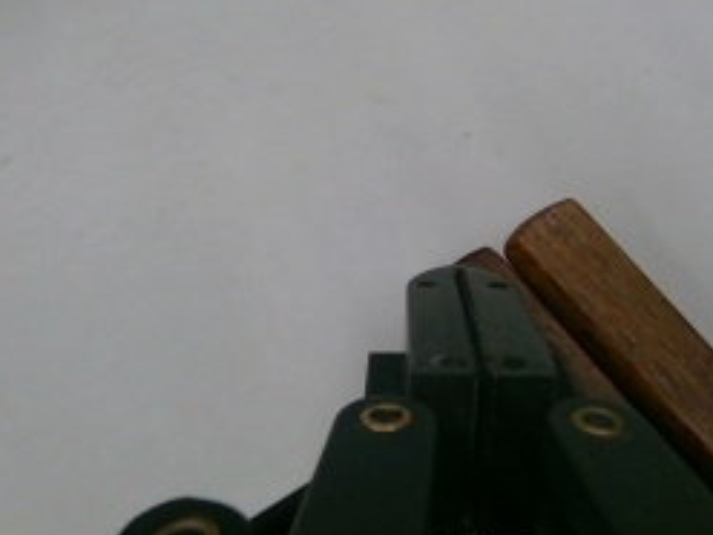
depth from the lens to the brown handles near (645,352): 8 cm
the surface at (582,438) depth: 6 cm
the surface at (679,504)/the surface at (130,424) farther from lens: The surface at (130,424)
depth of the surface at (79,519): 11 cm
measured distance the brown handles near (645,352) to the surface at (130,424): 9 cm
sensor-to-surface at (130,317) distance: 13 cm
